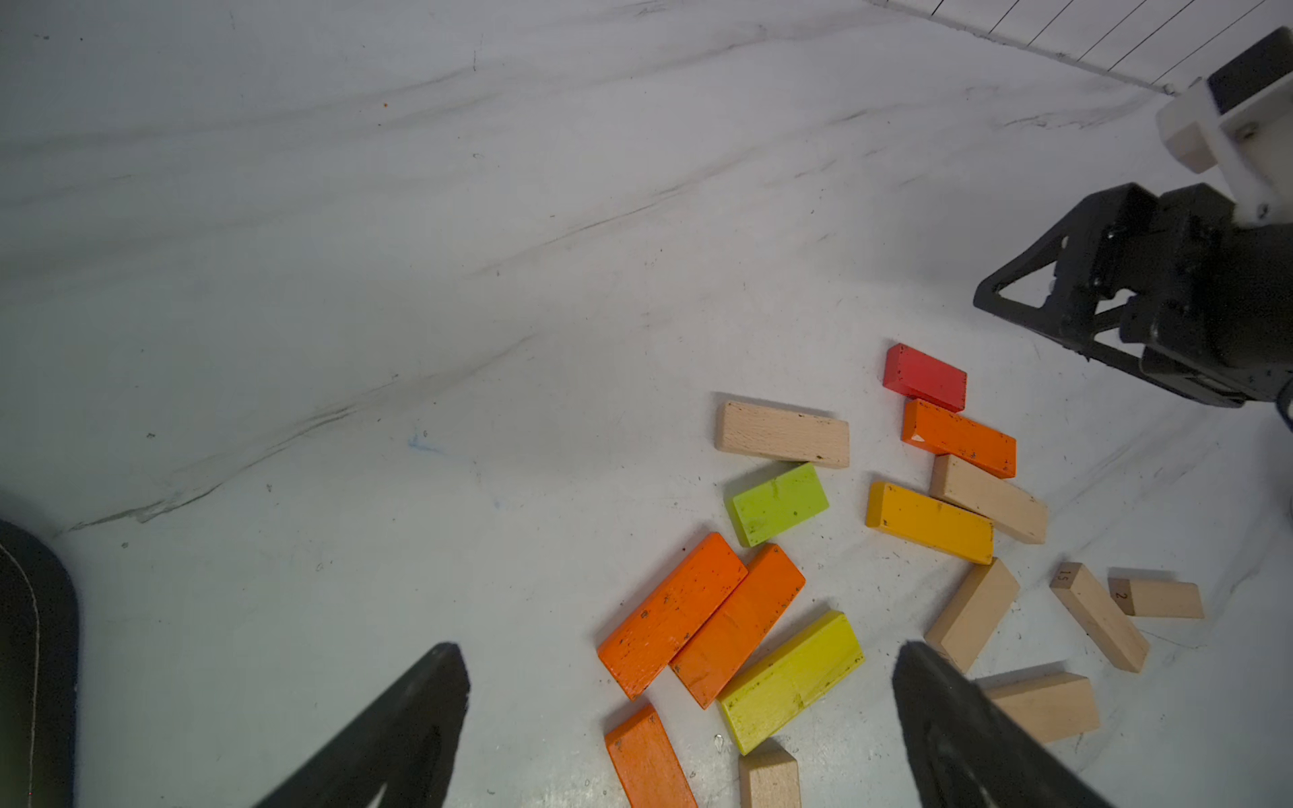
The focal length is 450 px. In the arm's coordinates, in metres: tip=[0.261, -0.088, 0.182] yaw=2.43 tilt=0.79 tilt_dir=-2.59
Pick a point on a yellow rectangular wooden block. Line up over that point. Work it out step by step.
Yellow rectangular wooden block: pixel (778, 685)
Going straight down, the gripper lands at: (579, 588)
Gap right in the image ~ 0.110 m
Gap up in the image ~ -0.050 m
Image right, in the arm's axes = (cos(yaw), sin(yaw)) = (cos(2.43), sin(2.43)) = (-0.757, 0.653)
Image up, in the arm's axes = (-sin(yaw), cos(yaw)) = (-0.653, -0.757)
Move = gap right * image right + gap up * image up = 0.110 * (-0.757, 0.653) + (-0.050) * (-0.653, -0.757) = (-0.051, 0.110) m
Goal = tip + move = (0.261, -0.088) + (-0.051, 0.110) = (0.210, 0.022) m
Distance to move = sqrt((-0.051)**2 + 0.110**2) = 0.121 m
Lined up before the move (within 0.02 m)? 0.121 >= 0.02, so no
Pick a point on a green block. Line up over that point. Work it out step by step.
Green block: pixel (788, 500)
Going straight down, the gripper lands at: (579, 588)
Gap right in the image ~ 0.123 m
Gap up in the image ~ 0.045 m
Image right, in the arm's axes = (cos(yaw), sin(yaw)) = (cos(2.43), sin(2.43)) = (-0.757, 0.653)
Image up, in the arm's axes = (-sin(yaw), cos(yaw)) = (-0.653, -0.757)
Move = gap right * image right + gap up * image up = 0.123 * (-0.757, 0.653) + 0.045 * (-0.653, -0.757) = (-0.122, 0.046) m
Goal = tip + move = (0.261, -0.088) + (-0.122, 0.046) = (0.139, -0.042) m
Distance to move = sqrt((-0.122)**2 + 0.046**2) = 0.130 m
Lined up before the move (within 0.02 m)? 0.130 >= 0.02, so no
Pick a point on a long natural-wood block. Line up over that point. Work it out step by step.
Long natural-wood block: pixel (1075, 584)
Going straight down, the gripper lands at: (579, 588)
Gap right in the image ~ 0.349 m
Gap up in the image ~ -0.005 m
Image right, in the arm's axes = (cos(yaw), sin(yaw)) = (cos(2.43), sin(2.43)) = (-0.757, 0.653)
Image up, in the arm's axes = (-sin(yaw), cos(yaw)) = (-0.653, -0.757)
Move = gap right * image right + gap up * image up = 0.349 * (-0.757, 0.653) + (-0.005) * (-0.653, -0.757) = (-0.261, 0.232) m
Goal = tip + move = (0.261, -0.088) + (-0.261, 0.232) = (0.000, 0.144) m
Distance to move = sqrt((-0.261)**2 + 0.232**2) = 0.349 m
Lined up before the move (within 0.02 m)? 0.349 >= 0.02, so no
